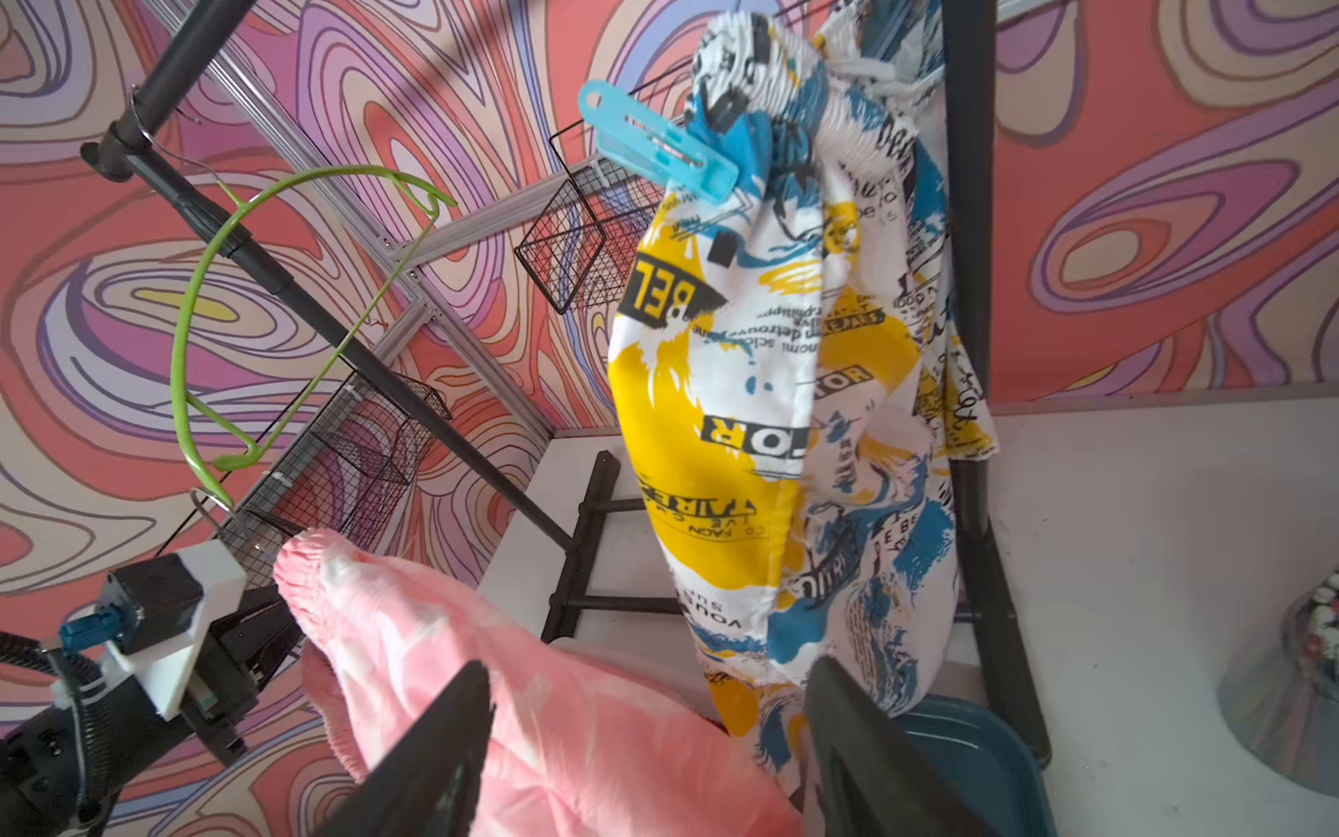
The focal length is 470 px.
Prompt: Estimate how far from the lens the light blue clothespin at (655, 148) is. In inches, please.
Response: 6 in

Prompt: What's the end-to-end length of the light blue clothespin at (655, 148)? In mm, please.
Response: 55 mm

